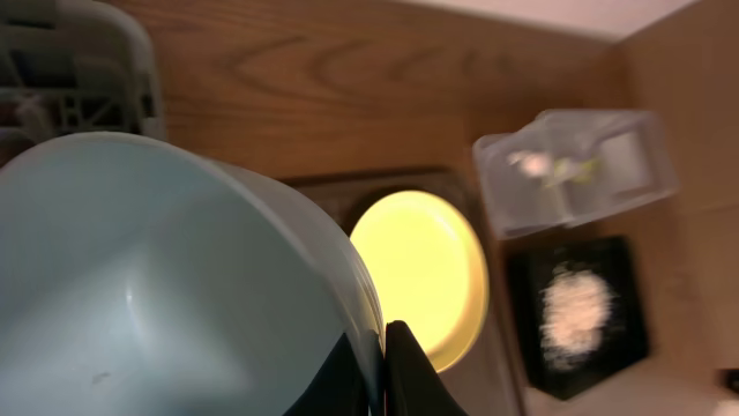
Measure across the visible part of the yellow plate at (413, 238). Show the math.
True size ≈ 18.6 cm
Edge pixels: (396, 193), (460, 357)
Size in the image = √((460 - 396)² + (357 - 193)²) = 176 px
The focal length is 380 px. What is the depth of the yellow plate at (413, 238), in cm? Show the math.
Distance = focal length × true size / size in the image = 380 × 18.6 / 176 = 40.2 cm
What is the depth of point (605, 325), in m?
0.575
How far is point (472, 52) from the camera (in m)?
0.543
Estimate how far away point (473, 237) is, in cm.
44.4
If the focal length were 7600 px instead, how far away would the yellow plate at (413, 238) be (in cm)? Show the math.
Distance = focal length × true size / size in the image = 7600 × 18.6 / 176 = 803.2 cm
